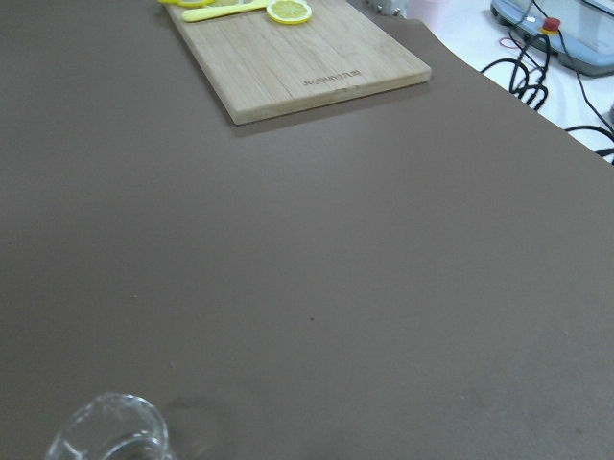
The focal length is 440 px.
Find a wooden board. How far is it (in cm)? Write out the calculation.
Position in the image: (270, 69)
Endpoints: (200, 64), (416, 57)
Size in pixels = √((416 − 200)² + (64 − 57)²) = 216 px
Real size ≈ 25.4 cm
Distance from the camera = focal length × real size ÷ size in pixels = 440 × 25.4 ÷ 216 = 51.7 cm
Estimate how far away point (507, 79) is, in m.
0.740
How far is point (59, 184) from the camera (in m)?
0.382
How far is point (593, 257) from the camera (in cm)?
35.3
